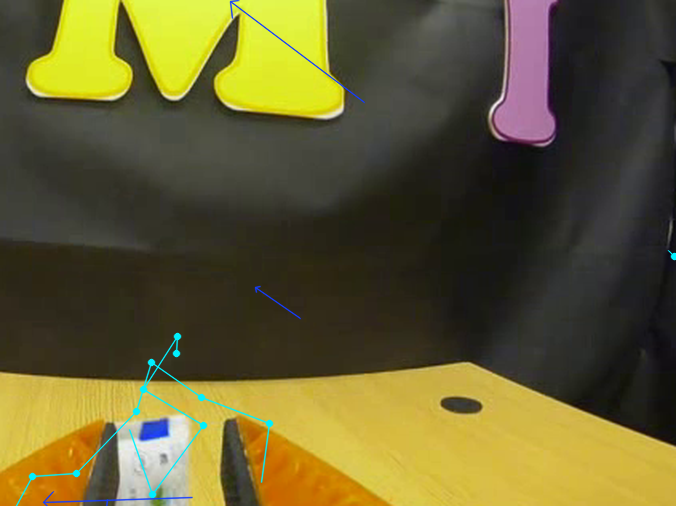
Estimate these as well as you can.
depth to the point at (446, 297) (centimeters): 65.8
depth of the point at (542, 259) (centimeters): 66.3
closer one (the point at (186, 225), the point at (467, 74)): point at (186, 225)
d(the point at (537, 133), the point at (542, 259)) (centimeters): 18.6
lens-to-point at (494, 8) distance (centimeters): 61.3
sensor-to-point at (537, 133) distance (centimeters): 63.5
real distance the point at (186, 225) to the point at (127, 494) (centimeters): 41.0
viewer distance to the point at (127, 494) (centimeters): 10.1
